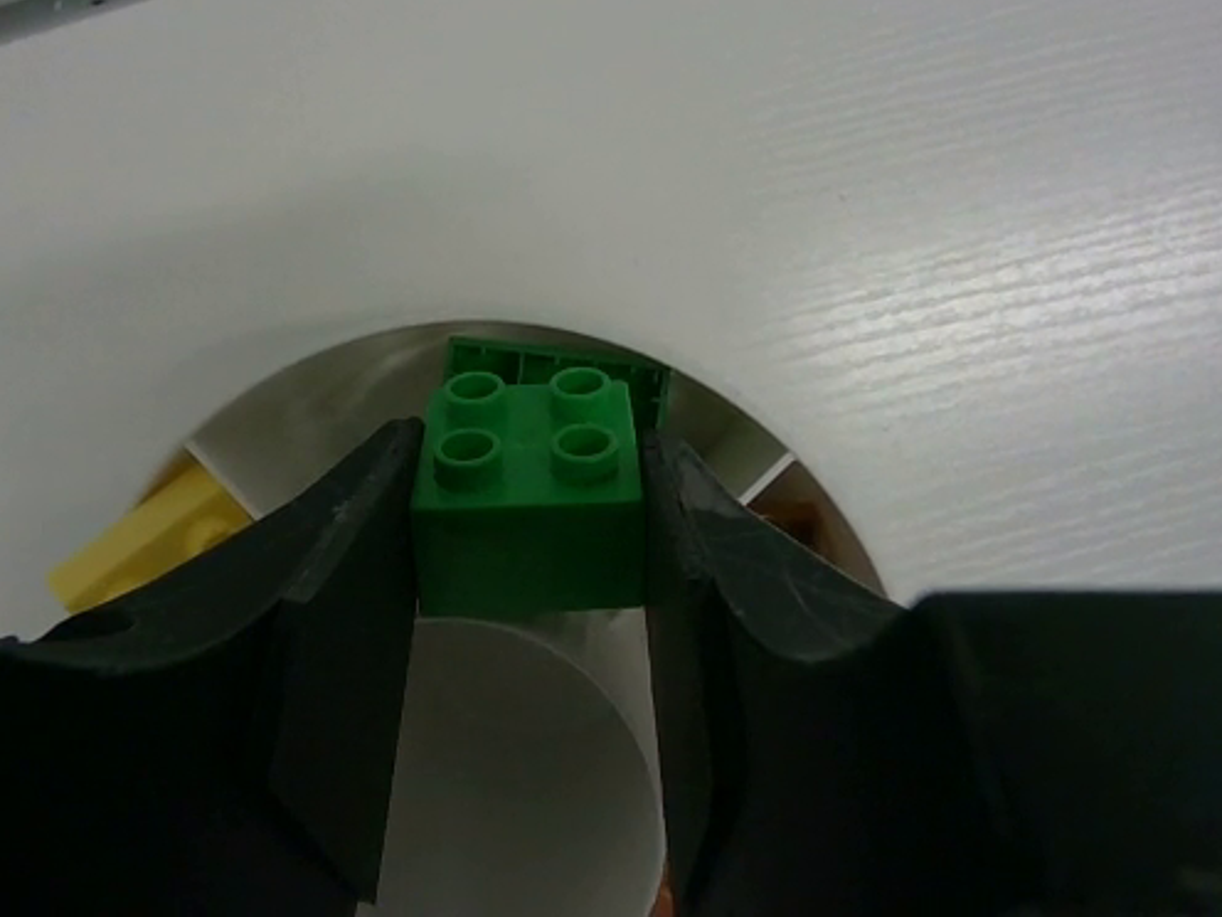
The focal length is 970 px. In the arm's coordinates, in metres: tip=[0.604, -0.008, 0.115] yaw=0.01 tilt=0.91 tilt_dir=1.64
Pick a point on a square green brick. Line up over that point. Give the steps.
Square green brick: at (526, 486)
Spot straight below the gripper: (530, 444)
Offset right in the picture ~ 0.002 m
Offset up in the picture ~ -0.004 m
Picture right, in the arm's axes = (cos(yaw), sin(yaw)) = (cos(0.01), sin(0.01)) = (1.000, 0.010)
Picture up, in the arm's axes = (-sin(yaw), cos(yaw)) = (-0.010, 1.000)
Move = offset right * picture right + offset up * picture up = 0.002 * (1.000, 0.010) + (-0.004) * (-0.010, 1.000) = (0.002, -0.004) m
Goal = tip + move = (0.604, -0.008) + (0.002, -0.004) = (0.606, -0.012) m
Distance to move = sqrt(0.002**2 + (-0.004)**2) = 0.004 m
Already lined up (within 0.02 m)? 0.004 < 0.02, so yes
